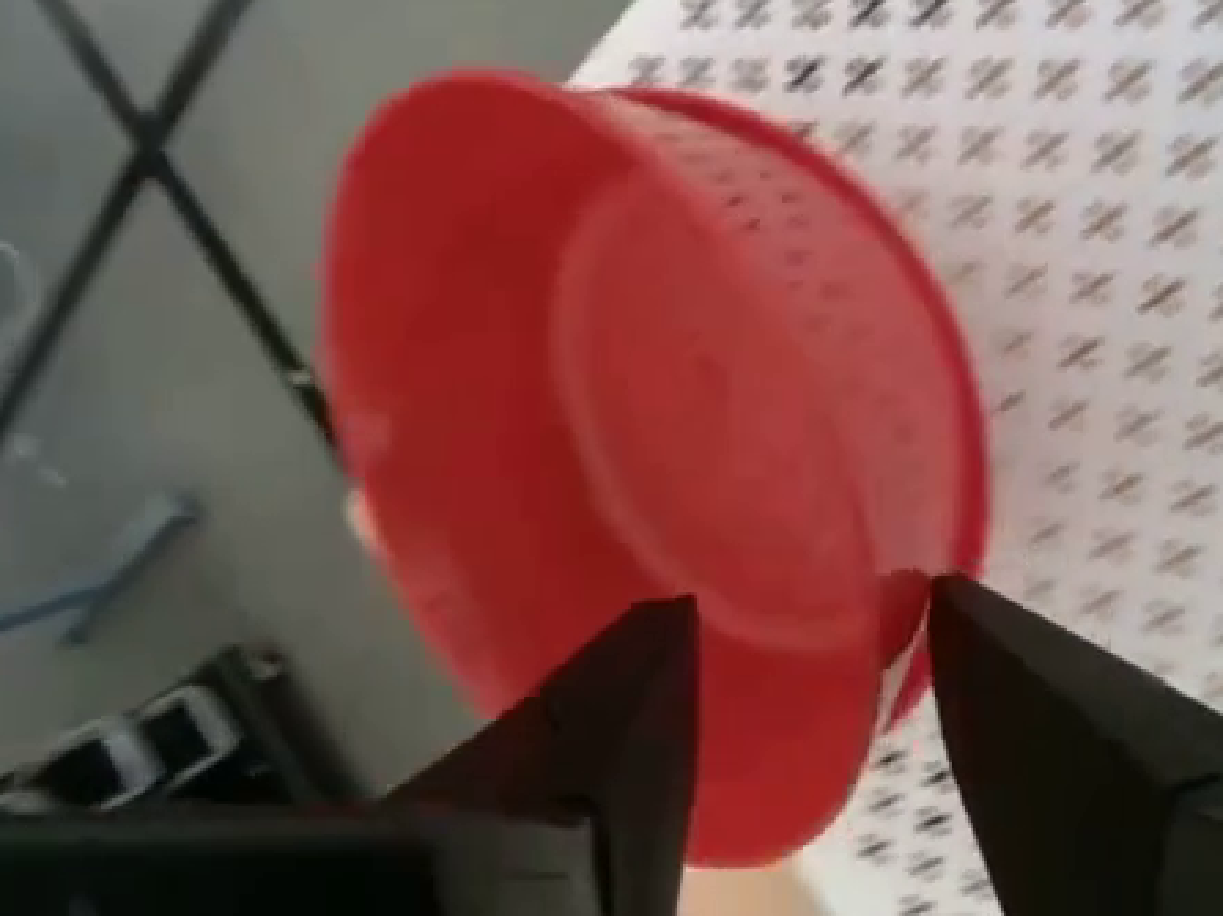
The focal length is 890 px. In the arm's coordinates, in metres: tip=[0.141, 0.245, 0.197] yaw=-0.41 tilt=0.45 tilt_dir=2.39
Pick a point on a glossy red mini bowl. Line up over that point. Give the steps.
Glossy red mini bowl: pixel (634, 442)
Spot straight below the gripper: (928, 485)
Error right in the image ≈ -0.052 m
Error up in the image ≈ 0.008 m
Image right, in the arm's axes = (cos(yaw), sin(yaw)) = (cos(-0.41), sin(-0.41)) = (0.917, -0.399)
Image up, in the arm's axes = (-sin(yaw), cos(yaw)) = (0.399, 0.917)
Move = error right × image right + error up × image up = -0.052 × (0.917, -0.399) + 0.008 × (0.399, 0.917) = (-0.044, 0.028) m
New position = tip + move = (0.141, 0.245) + (-0.044, 0.028) = (0.097, 0.273) m
Length of the move = √((-0.044)² + 0.028²) = 0.052 m
Lined up before the move (within 0.02 m)? 0.052 ≥ 0.02, so no
